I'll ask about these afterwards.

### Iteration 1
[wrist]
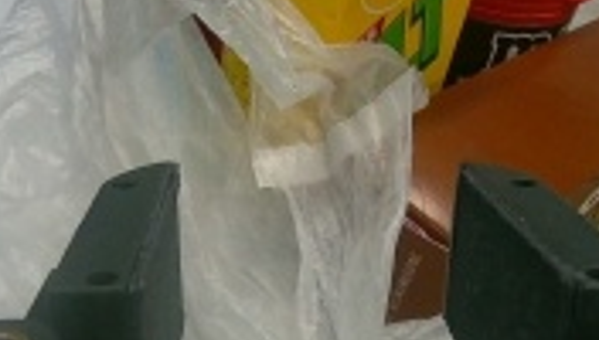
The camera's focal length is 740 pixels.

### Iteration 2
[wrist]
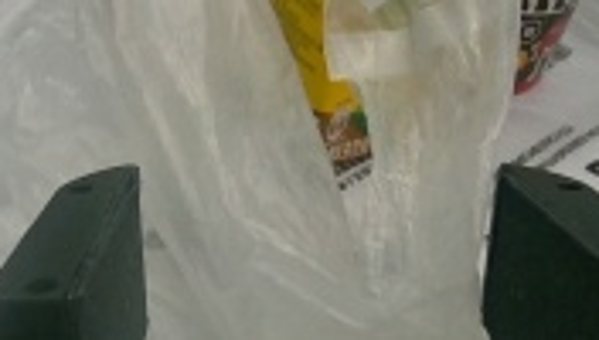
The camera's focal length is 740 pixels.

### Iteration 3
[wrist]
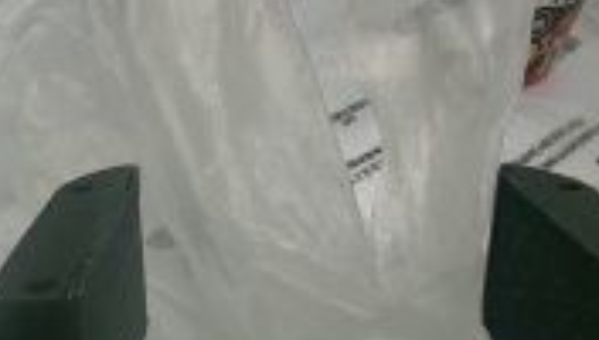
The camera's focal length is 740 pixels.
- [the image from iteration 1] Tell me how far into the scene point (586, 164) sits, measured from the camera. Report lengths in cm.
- 21 centimeters
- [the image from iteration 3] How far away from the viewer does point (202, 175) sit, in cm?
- 15 centimeters
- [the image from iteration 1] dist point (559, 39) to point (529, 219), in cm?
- 19 centimeters
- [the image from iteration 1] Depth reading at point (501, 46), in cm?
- 26 centimeters
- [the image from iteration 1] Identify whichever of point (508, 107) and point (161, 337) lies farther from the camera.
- point (508, 107)
